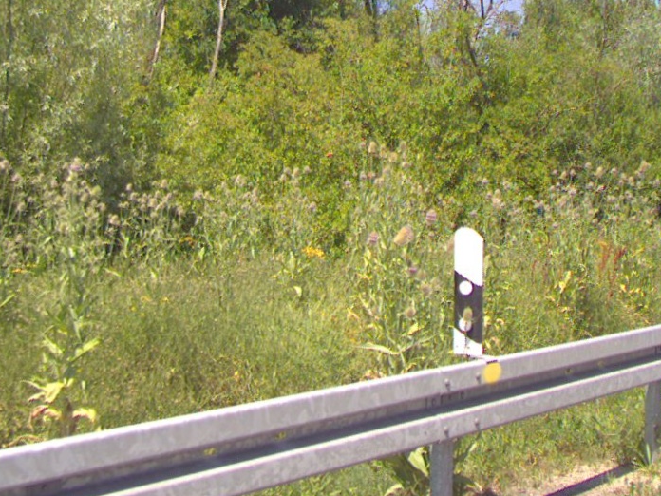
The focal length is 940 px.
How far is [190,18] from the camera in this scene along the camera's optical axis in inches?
847

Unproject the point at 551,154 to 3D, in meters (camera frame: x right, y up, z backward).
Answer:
(4.90, 2.04, -21.62)

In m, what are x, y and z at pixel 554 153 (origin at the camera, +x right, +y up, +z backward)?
(5.49, 2.29, -23.94)

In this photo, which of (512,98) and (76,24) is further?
(512,98)

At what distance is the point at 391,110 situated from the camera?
62.4 feet

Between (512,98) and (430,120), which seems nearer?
(430,120)

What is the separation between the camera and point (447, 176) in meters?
19.3

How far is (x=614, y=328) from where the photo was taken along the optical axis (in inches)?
350

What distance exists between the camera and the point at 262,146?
50.4ft

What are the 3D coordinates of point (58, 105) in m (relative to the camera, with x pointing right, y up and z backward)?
(-2.98, 1.49, -10.02)

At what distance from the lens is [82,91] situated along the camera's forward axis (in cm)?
1133

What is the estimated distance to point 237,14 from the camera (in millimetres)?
20567

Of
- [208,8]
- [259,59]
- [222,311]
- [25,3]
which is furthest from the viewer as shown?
[208,8]

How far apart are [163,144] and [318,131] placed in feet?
14.8

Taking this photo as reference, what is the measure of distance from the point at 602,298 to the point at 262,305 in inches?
134

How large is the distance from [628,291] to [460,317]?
224 cm

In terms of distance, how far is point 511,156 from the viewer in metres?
19.9

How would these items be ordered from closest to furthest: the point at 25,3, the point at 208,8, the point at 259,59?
the point at 25,3 → the point at 259,59 → the point at 208,8

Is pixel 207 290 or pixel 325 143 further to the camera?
pixel 325 143

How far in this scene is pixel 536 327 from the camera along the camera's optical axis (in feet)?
25.3

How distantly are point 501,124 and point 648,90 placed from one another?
569 centimetres

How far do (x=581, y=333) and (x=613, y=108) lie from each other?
1847 cm

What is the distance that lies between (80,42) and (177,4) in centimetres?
1214
